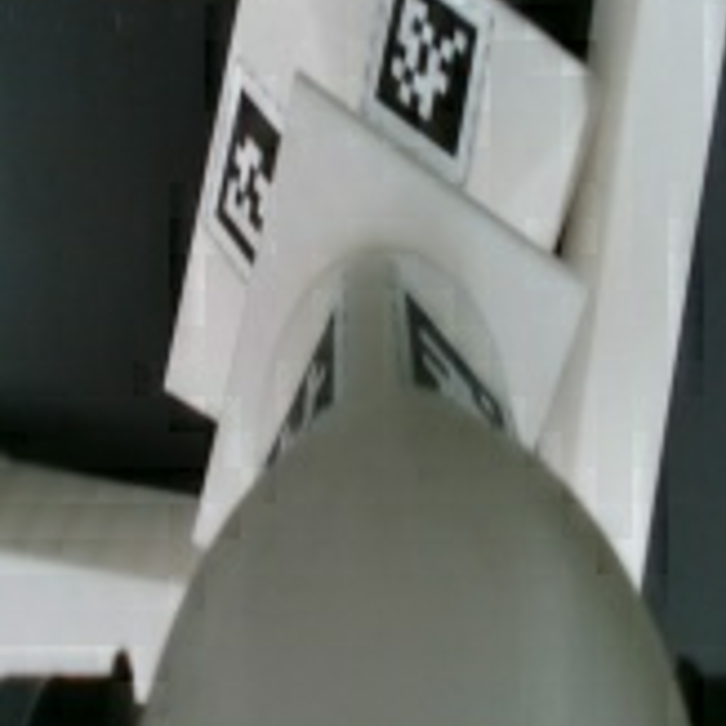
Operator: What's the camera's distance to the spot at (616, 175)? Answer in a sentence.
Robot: The camera sees the spot at (616, 175) at a depth of 16.2 cm.
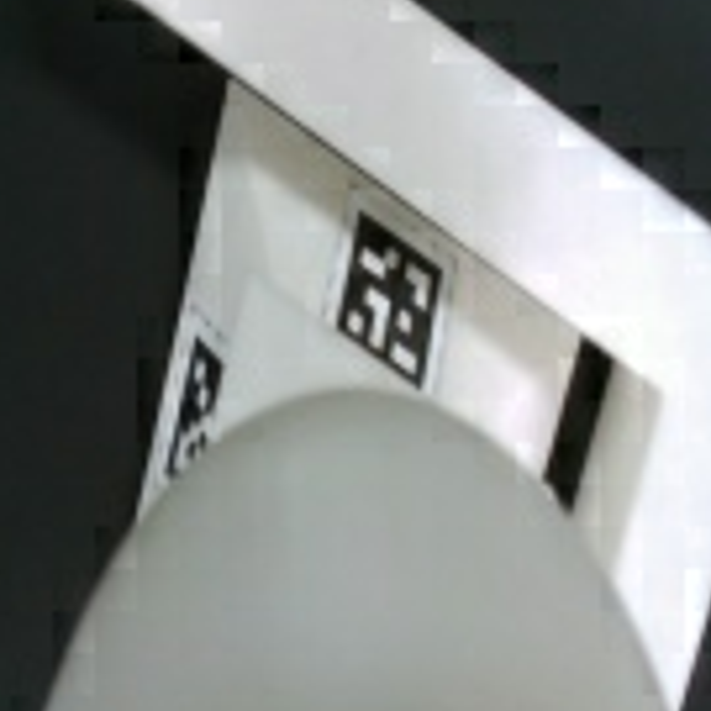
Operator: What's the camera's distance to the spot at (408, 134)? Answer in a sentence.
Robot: The camera sees the spot at (408, 134) at a depth of 16.5 cm.
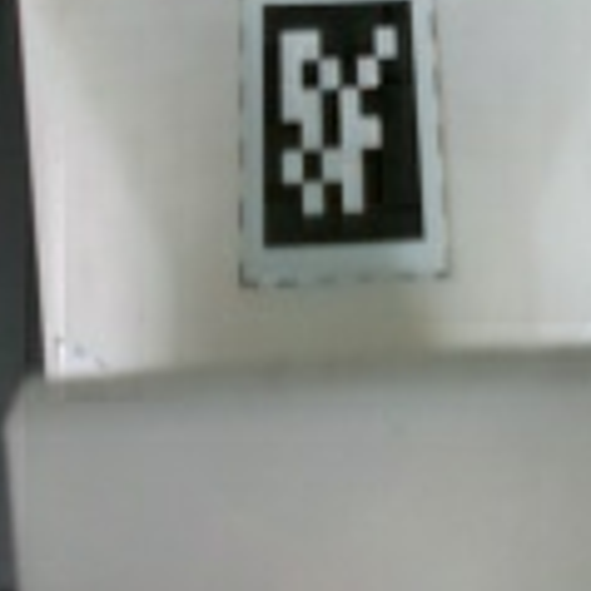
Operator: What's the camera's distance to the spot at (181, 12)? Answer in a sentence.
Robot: The camera sees the spot at (181, 12) at a depth of 10.9 cm.
